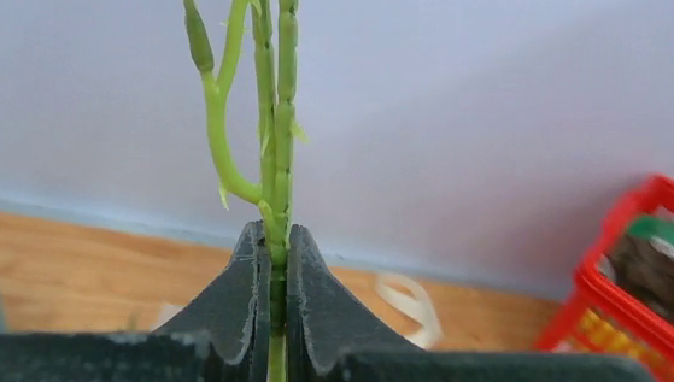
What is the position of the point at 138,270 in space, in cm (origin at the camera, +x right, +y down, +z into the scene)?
(-25.1, 10.0, 63.6)

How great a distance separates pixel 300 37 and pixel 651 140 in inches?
18.30

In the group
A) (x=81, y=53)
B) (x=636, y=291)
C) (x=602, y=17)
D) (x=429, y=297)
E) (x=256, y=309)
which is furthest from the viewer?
(x=429, y=297)

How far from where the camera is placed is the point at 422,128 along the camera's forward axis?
0.64 meters

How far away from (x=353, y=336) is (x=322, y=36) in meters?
0.51

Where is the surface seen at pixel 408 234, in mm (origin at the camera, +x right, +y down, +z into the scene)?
(99, 61, 760)

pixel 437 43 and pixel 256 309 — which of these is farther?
pixel 437 43

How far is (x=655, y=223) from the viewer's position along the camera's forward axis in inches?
26.80

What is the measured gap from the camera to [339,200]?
705 mm

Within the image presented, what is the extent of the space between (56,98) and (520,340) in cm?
69.0

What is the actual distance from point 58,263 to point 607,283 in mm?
597

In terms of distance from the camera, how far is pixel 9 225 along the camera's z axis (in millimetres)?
618

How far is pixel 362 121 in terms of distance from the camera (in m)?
0.63

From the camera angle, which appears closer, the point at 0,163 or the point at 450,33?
the point at 450,33

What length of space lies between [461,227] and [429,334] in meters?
0.16

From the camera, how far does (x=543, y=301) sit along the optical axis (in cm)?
84.5

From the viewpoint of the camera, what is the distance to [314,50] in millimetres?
561

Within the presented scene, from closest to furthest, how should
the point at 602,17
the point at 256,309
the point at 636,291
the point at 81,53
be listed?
the point at 256,309
the point at 81,53
the point at 602,17
the point at 636,291

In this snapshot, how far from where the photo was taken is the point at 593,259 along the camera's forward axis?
54.1 cm

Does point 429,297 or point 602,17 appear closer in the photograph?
point 602,17

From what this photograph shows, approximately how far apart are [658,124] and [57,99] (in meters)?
0.72

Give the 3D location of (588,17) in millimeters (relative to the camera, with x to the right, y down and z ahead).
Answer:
(266, -185, 573)

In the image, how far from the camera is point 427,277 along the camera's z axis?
31.59 inches
